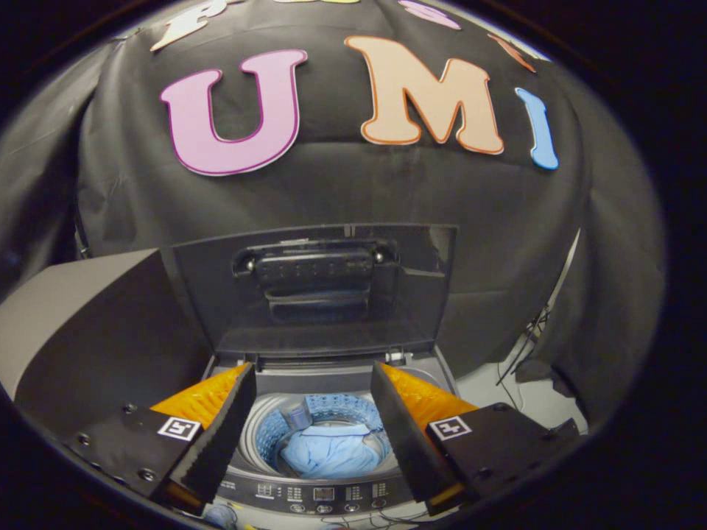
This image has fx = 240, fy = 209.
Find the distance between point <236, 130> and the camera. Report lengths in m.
0.336 m
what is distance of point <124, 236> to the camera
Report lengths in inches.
14.6 in
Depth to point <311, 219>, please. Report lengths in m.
0.448 m
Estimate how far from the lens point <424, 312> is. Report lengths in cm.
32.5 cm
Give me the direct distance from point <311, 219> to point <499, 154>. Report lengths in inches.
17.3 in
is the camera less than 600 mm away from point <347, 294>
Yes
